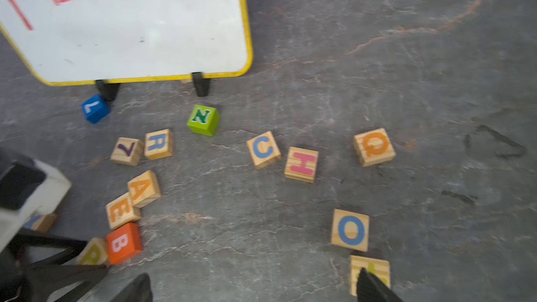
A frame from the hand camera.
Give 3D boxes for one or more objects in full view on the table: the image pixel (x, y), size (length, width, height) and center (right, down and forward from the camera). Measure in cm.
1. green letter block: [203, 120], [3.0, 3.0, 2.0], [-7.8, -3.2, 29.1] cm
2. wooden letter block: [126, 151], [3.2, 3.0, 1.6], [-17.8, 0.2, 29.3] cm

